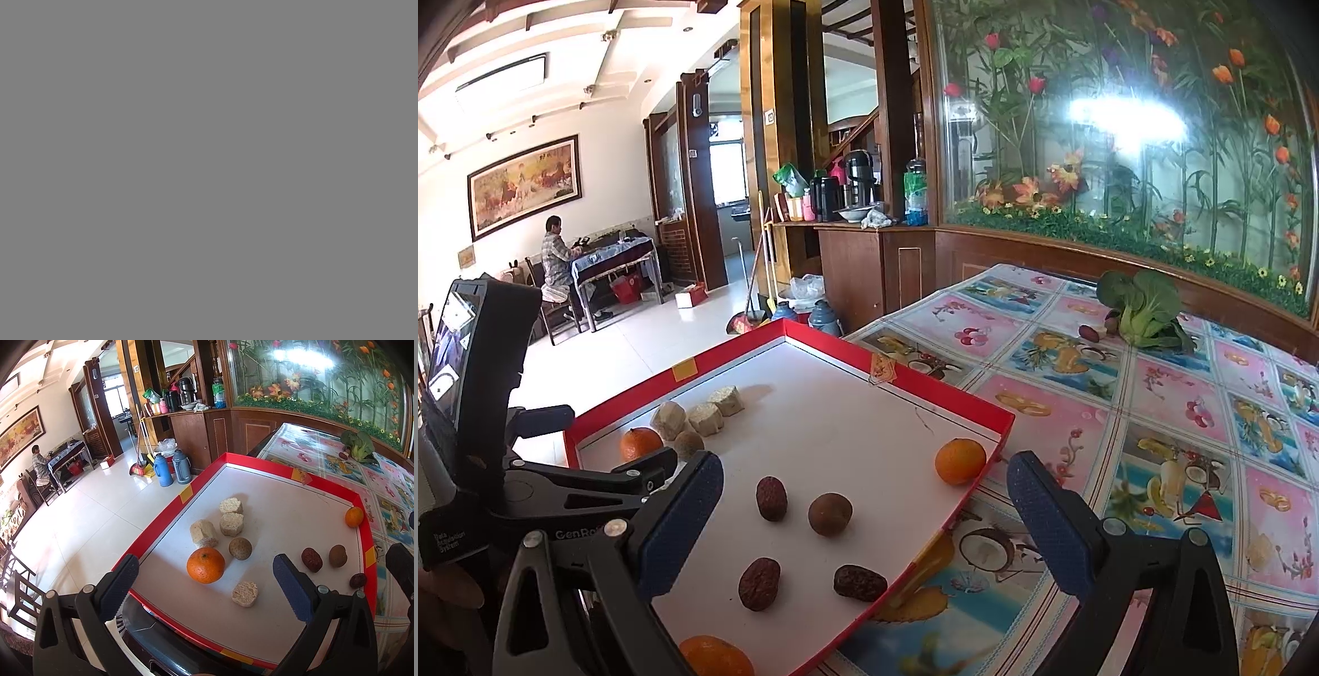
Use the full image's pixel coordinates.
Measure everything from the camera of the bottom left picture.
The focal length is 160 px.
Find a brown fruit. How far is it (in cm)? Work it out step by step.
Position in the image: (239, 548)
Opposite edges: (235, 558), (245, 538)
Apparent size = sqrt((245 - 235)**2 + (558 - 538)**2) = 22 px
Real size ~ 2.1 cm
Distance from the camera = focal length * real size / apparent size = 160 * 2.1 / 22 = 15.3 cm
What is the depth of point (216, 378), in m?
1.014
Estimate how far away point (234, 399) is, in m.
1.150
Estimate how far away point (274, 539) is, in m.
0.164
